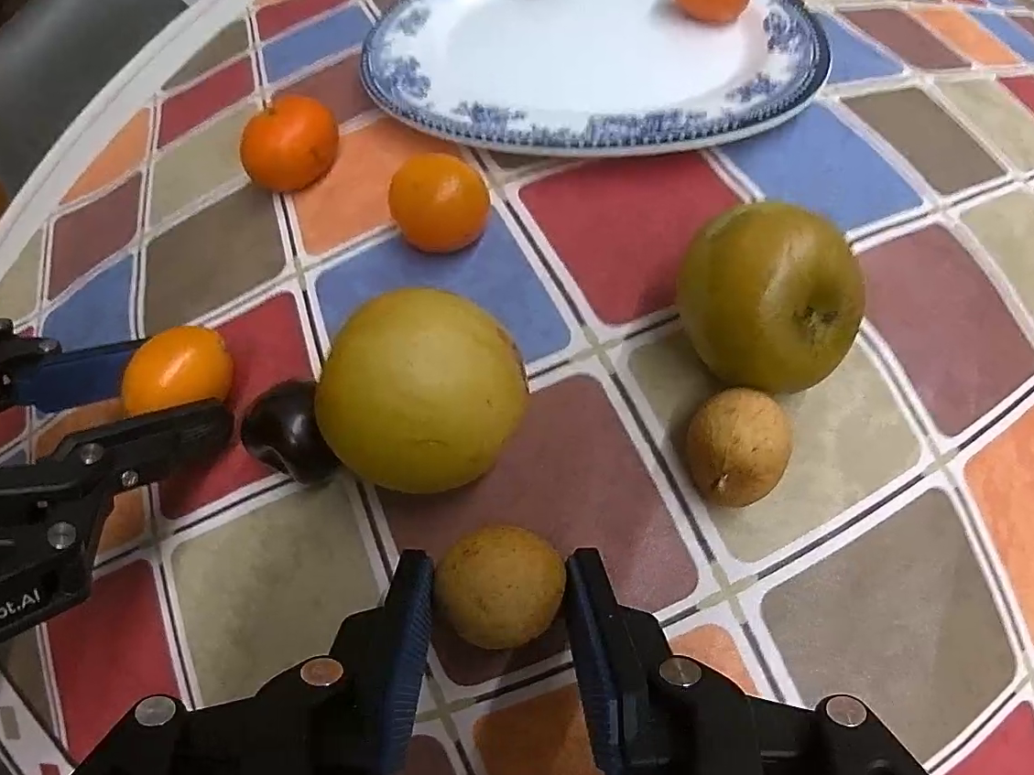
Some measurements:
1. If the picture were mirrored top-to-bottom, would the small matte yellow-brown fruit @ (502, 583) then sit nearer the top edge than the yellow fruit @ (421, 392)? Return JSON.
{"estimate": "yes"}
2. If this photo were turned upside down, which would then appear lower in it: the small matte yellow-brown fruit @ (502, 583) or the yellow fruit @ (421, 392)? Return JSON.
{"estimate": "the yellow fruit"}
